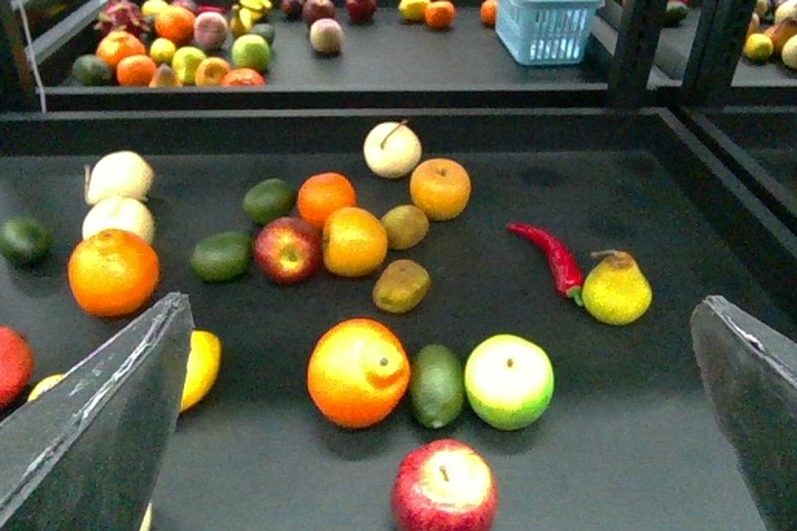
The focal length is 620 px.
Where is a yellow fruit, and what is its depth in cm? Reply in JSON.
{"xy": [206, 344], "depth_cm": 60.9}
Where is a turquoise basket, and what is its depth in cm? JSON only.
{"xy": [543, 25], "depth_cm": 138.6}
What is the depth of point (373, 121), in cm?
101.4
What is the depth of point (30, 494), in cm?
6.2
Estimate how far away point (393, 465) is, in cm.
54.7
